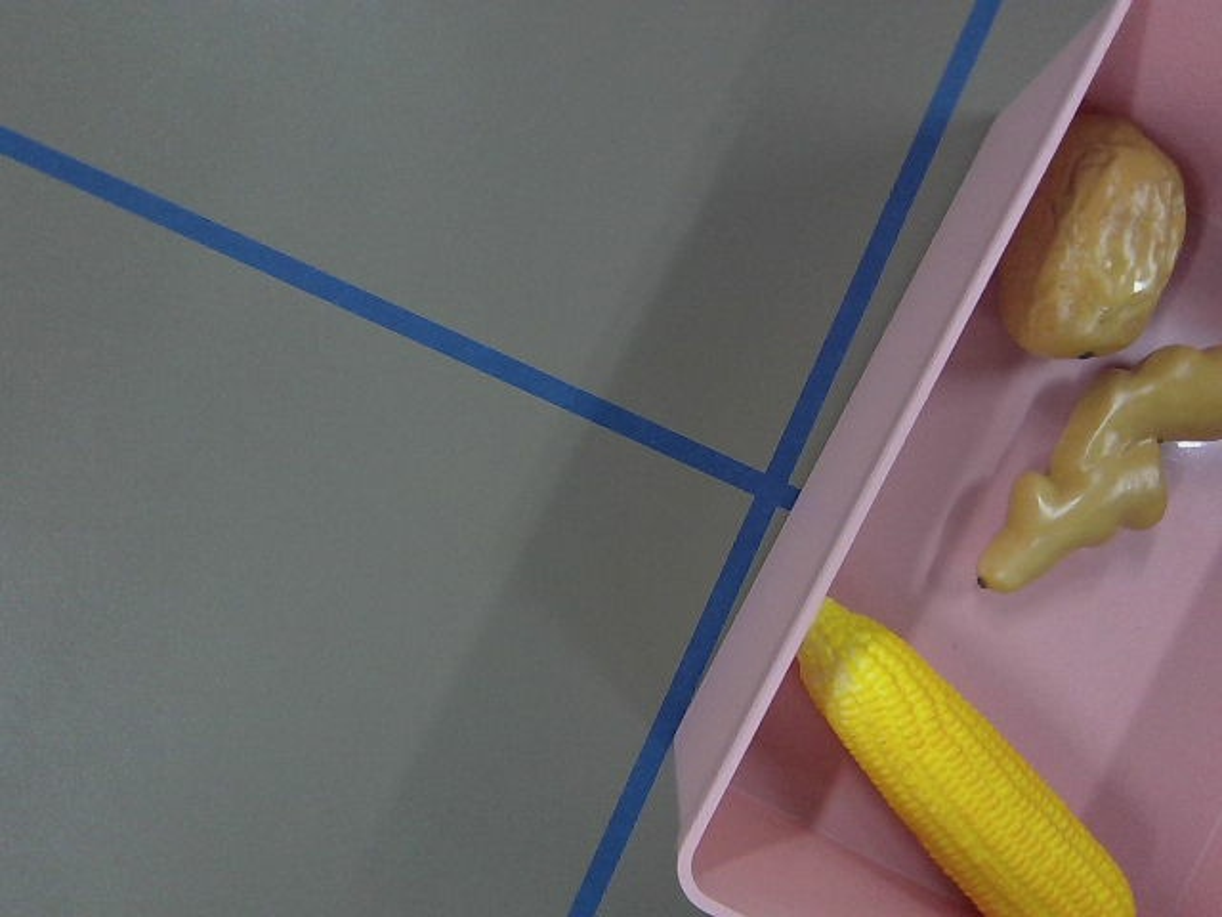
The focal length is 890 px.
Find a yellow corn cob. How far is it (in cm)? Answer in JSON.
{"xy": [986, 816], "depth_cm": 32.0}
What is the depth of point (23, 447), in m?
0.341
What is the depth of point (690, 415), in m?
0.356
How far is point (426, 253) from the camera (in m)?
0.349
